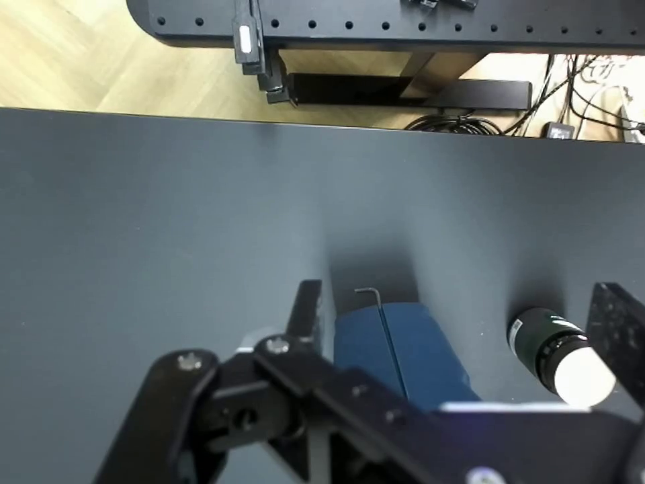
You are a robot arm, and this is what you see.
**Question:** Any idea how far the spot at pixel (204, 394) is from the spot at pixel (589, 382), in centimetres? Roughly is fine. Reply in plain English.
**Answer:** A straight line from the spot at pixel (204, 394) to the spot at pixel (589, 382) would be 41cm long.

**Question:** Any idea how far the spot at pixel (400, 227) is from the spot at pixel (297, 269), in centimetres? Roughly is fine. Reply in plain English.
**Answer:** A straight line from the spot at pixel (400, 227) to the spot at pixel (297, 269) would be 12cm long.

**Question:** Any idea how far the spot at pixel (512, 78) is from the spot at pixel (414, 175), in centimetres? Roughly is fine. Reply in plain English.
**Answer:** A straight line from the spot at pixel (512, 78) to the spot at pixel (414, 175) would be 93cm long.

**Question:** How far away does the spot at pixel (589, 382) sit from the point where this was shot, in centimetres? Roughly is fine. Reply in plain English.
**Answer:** The distance between the lens and the spot at pixel (589, 382) is 41cm.

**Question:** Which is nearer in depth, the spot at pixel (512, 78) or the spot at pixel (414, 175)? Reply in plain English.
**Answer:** Of the spot at pixel (512, 78) and the spot at pixel (414, 175), the lower depth value goes to the spot at pixel (414, 175).

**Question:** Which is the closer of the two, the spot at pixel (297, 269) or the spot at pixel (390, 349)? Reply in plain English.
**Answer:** Measured from the camera, the closer of the spot at pixel (297, 269) and the spot at pixel (390, 349) is the spot at pixel (390, 349).

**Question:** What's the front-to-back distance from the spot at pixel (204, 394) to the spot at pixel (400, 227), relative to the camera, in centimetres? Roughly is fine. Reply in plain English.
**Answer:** Measured from the camera, the spot at pixel (400, 227) sits behind the spot at pixel (204, 394) by 41cm.

